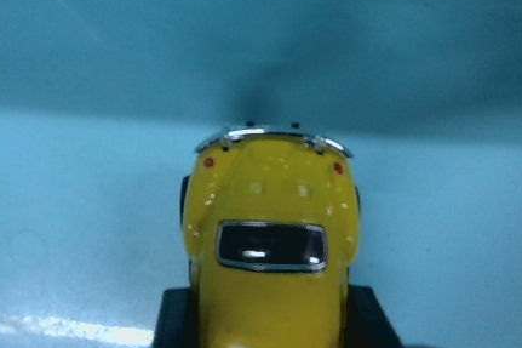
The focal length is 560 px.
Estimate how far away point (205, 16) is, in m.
0.18
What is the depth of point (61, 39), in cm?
18.5
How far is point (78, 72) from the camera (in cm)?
18.7
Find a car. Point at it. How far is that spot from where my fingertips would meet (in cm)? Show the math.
Where the fingertips would meet: pixel (268, 324), depth ≈ 16.0 cm
Car: pixel (269, 199), depth ≈ 13.9 cm
Ahead = object depth − fingertip depth = 13.9 − 16.0 = -2.1 cm
Right of the fingertips ≈ -0.1 cm
Down from the fingertips ≈ -3.9 cm
Distance = √(ahead² + right² + down²) = √((-2.1)² + (-0.1)² + (-3.9)²) = 4.4 cm
